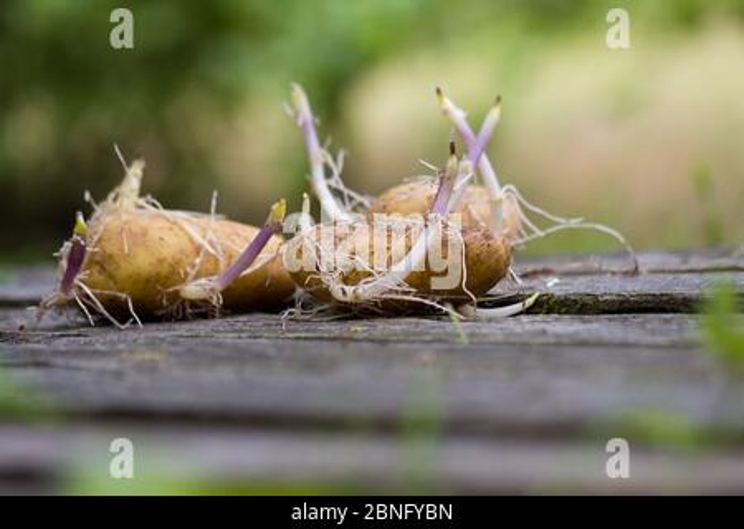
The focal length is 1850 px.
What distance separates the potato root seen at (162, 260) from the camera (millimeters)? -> 601
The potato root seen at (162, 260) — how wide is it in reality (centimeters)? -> 5.0
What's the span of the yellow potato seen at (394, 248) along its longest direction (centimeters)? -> 6.9
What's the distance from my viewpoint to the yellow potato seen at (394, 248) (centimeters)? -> 56.3
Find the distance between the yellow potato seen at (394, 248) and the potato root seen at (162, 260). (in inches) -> 3.3
